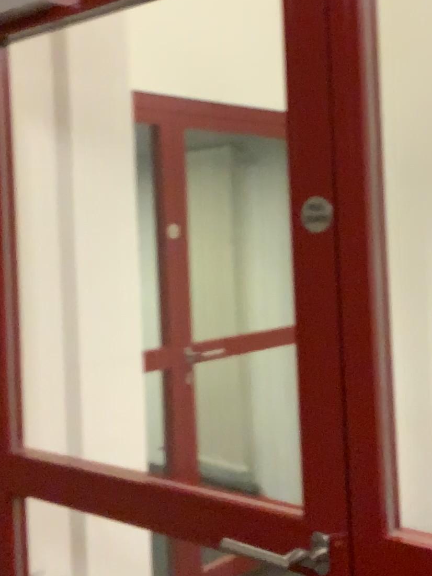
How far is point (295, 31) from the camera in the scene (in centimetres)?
135

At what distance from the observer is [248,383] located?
4.75 metres

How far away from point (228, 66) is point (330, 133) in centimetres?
277

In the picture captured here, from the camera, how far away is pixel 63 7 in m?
1.72

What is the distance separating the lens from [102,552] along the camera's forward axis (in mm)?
2566

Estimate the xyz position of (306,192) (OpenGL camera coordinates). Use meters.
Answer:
(0.15, 0.16, -1.36)

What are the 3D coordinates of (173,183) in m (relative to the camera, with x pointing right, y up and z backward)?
(-0.16, 0.38, -3.11)

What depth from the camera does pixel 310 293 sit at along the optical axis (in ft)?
4.47

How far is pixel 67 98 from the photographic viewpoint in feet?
8.11

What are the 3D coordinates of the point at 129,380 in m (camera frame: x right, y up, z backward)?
(-0.27, -0.29, -2.76)

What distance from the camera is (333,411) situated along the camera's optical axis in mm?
1366

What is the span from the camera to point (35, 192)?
2.44 metres

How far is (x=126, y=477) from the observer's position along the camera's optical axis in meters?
1.73

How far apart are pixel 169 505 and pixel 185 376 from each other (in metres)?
1.46
